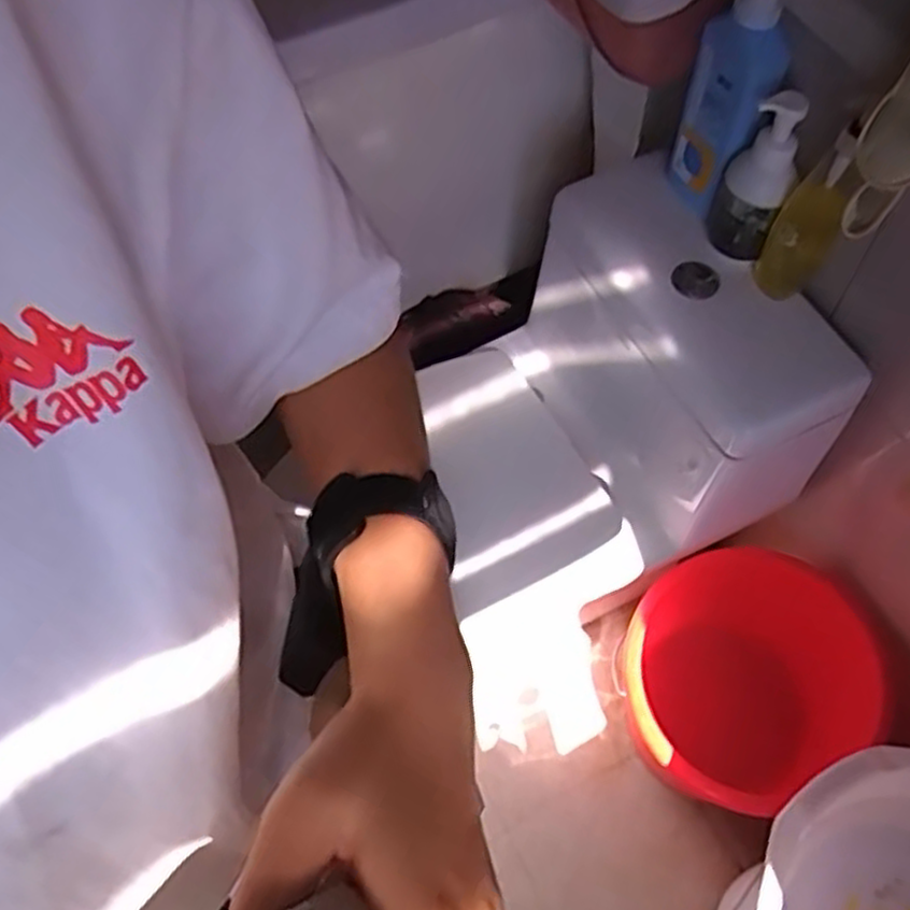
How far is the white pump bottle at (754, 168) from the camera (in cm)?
91.0
